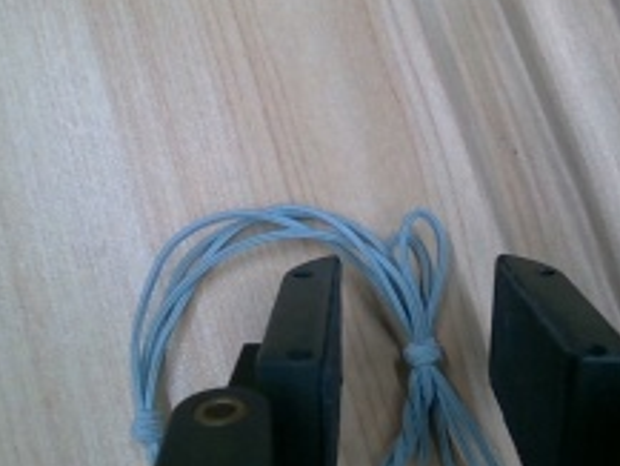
viewer distance to pixel (558, 164): 11.6cm
camera range to pixel (541, 453): 7.3cm
pixel (158, 67) z-depth: 12.5cm
pixel (478, 138) distance from viewpoint: 11.8cm
